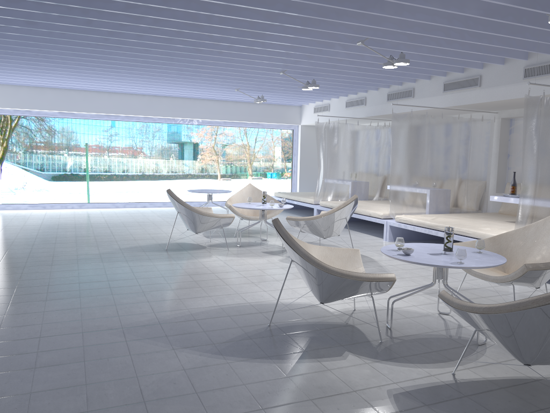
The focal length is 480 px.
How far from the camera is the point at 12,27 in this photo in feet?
17.1

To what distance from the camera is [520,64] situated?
19.7 feet

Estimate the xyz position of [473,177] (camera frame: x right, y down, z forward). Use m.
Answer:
(3.13, -0.46, 7.52)

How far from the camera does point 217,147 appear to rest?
42.0ft

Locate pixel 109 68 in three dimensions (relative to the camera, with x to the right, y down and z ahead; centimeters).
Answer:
(-252, -211, 727)

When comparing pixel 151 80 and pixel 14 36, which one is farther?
pixel 151 80

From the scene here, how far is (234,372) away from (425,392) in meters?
0.99

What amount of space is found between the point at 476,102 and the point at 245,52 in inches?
130

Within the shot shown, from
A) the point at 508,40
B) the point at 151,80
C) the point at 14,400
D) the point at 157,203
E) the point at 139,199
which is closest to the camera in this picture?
the point at 14,400

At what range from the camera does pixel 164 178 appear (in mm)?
12333

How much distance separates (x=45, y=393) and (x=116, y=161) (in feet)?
33.2

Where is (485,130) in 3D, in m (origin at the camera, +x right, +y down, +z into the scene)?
(3.33, -1.20, 7.51)

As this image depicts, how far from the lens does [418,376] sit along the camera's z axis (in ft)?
8.51

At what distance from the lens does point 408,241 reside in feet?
23.0

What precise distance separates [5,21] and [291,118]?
7441mm

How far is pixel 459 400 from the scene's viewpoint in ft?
7.70

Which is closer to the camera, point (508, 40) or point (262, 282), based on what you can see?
point (262, 282)

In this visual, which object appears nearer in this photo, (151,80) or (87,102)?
(151,80)

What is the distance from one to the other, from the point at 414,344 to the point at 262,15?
3226 millimetres

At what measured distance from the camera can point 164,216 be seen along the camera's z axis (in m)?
9.10

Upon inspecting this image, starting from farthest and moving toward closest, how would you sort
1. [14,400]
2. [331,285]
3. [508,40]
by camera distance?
[508,40] > [331,285] > [14,400]

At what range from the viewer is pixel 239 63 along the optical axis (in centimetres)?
663

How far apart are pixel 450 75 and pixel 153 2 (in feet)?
15.5
